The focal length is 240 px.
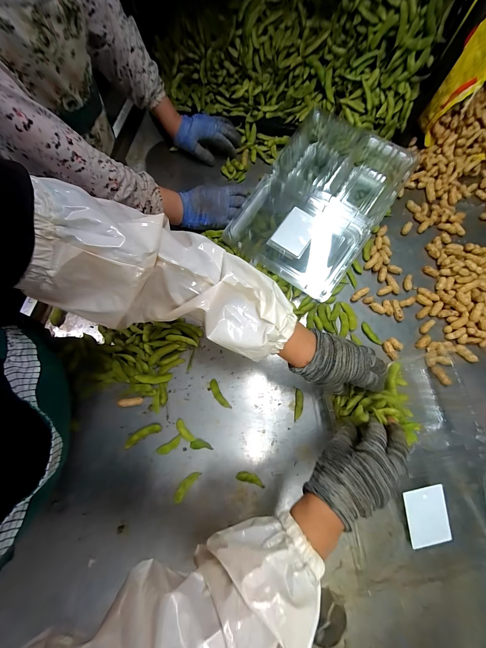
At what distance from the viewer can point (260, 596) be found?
0.20 m

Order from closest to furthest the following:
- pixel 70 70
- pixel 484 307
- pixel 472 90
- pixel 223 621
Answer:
pixel 223 621 < pixel 70 70 < pixel 484 307 < pixel 472 90

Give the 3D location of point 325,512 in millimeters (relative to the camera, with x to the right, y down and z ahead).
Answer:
(85, 194, 245)

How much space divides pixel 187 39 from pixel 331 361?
738 mm

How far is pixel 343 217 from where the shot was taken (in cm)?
45.3

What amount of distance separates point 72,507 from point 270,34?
92.0 centimetres

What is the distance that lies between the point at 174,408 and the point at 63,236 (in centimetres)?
29.5

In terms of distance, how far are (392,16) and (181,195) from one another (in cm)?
50.2

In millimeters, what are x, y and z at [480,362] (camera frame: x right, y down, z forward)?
(427, 69, 428)

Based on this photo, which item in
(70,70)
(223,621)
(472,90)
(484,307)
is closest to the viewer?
(223,621)

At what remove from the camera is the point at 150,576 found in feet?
0.77

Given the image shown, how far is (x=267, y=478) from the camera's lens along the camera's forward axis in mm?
367

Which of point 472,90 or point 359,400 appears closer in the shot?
point 359,400

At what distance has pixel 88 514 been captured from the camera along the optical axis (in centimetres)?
34.3

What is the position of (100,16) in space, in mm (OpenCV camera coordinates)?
(-234, -504, 390)

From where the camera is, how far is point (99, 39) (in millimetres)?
410

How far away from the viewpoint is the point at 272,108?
1.817ft

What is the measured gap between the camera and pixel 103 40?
1.352ft

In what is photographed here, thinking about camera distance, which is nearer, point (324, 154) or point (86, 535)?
point (86, 535)

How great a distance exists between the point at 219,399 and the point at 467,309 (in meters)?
0.48

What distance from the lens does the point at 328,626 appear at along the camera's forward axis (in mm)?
316

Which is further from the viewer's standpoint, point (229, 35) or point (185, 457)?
point (229, 35)

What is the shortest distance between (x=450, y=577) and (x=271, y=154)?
0.81 meters
